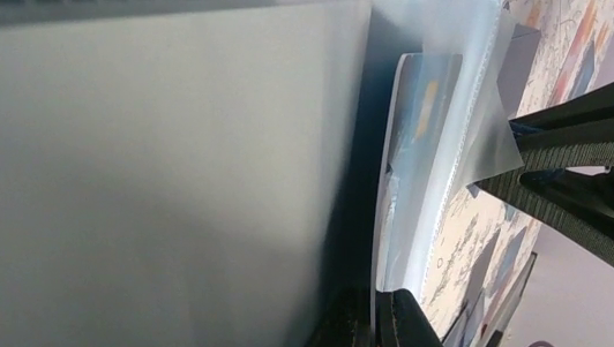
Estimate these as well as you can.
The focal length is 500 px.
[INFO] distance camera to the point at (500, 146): 14.6 centimeters
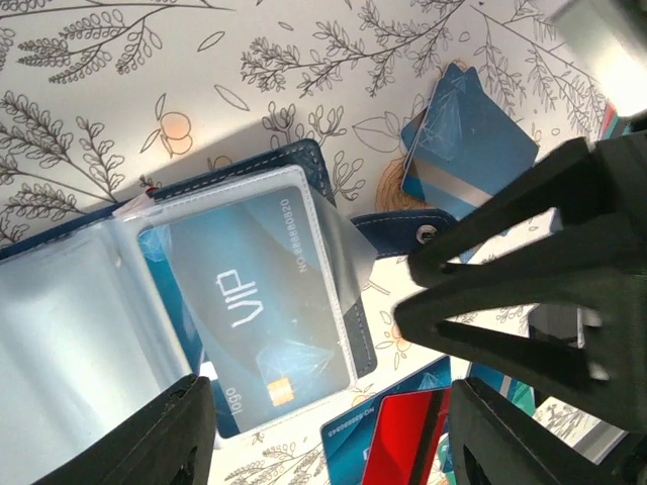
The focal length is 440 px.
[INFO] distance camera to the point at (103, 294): 13.9 centimeters
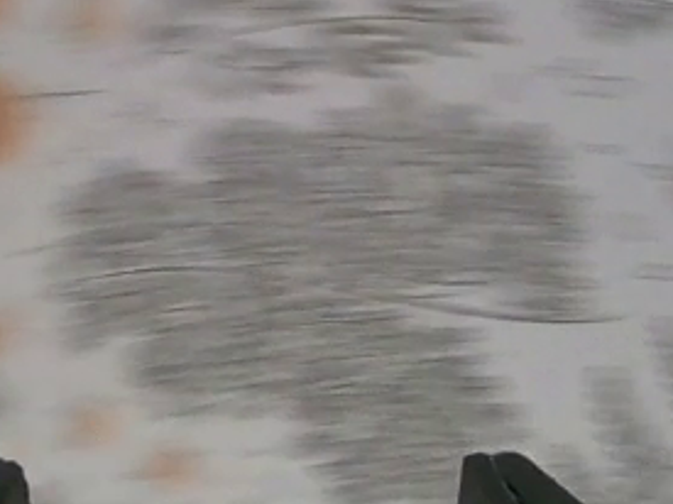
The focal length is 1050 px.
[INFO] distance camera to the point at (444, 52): 25.5 centimeters
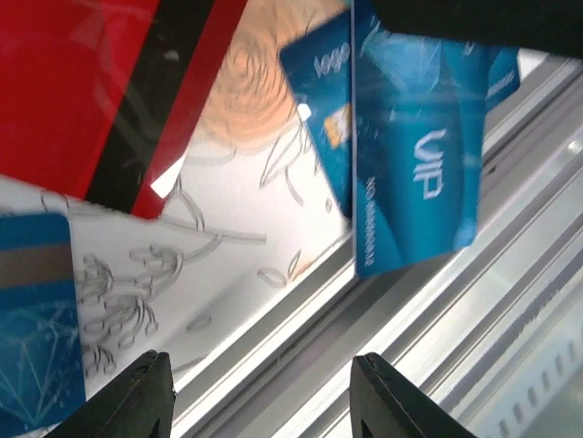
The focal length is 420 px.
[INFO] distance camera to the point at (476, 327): 17.7 centimeters
